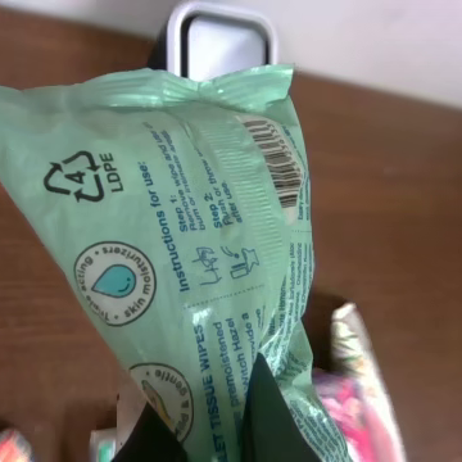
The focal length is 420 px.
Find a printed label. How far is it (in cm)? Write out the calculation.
Location: (114, 276)
Opposite edges: (85, 249), (145, 309)
Apparent size = √((145 - 85)² + (309 - 249)²) = 85 px
Actual size ≈ 1.4 cm
Distance = focal length × actual size / apparent size = 420 × 1.4 / 85 = 6.9 cm
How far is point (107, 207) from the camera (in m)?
0.072
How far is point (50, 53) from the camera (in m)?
0.329
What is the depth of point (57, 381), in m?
0.284
